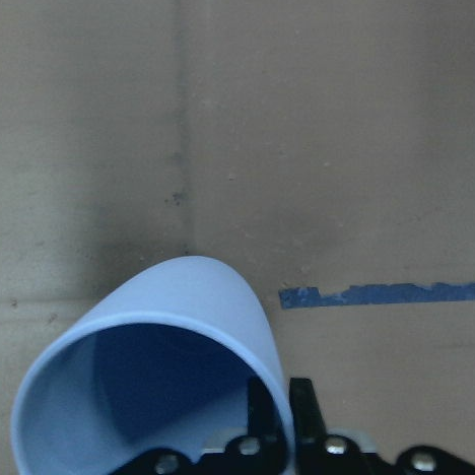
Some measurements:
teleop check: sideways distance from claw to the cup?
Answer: 5.5 centimeters left
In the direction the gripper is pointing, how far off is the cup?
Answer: Approximately 4.3 centimeters
